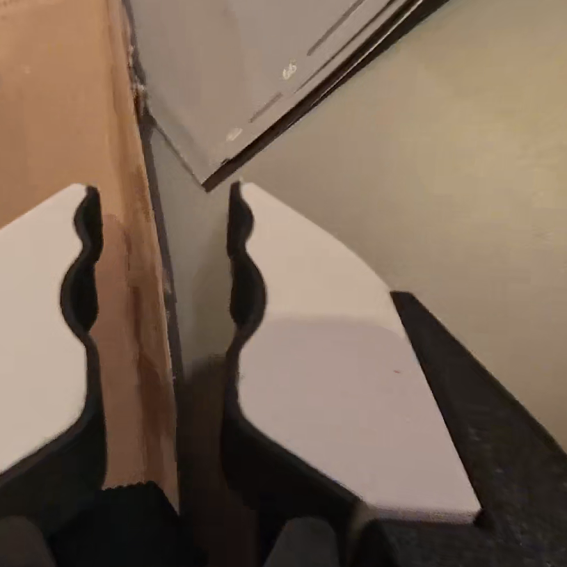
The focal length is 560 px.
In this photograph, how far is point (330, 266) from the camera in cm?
10.3

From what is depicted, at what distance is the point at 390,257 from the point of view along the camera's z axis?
0.145 m

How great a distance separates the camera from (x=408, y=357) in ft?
0.285

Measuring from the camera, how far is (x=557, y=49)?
0.455 ft

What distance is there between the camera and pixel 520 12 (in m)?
0.140

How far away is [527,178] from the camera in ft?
0.459

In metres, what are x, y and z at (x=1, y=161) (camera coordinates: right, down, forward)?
(-0.088, -0.039, 0.157)

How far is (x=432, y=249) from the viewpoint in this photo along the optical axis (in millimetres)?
144

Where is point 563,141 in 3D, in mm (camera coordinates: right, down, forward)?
(60, -33, 139)

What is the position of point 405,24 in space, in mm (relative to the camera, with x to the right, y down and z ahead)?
(28, -66, 144)

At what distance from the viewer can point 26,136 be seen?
6.08 inches

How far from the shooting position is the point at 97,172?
0.487ft
